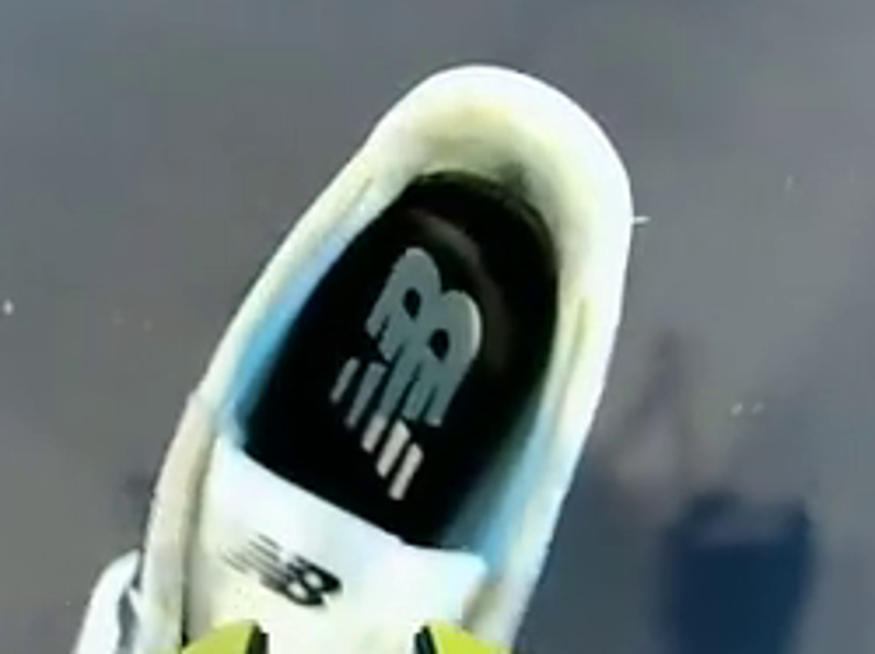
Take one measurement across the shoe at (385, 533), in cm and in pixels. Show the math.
Actual size ~ 7.0 cm
Edge pixels: (181, 431), (525, 603)
Apparent size = sqrt((525 - 181)**2 + (603 - 431)**2) = 385 px
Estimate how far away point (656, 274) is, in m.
0.223
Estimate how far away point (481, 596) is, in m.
0.123
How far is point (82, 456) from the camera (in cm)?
23.6
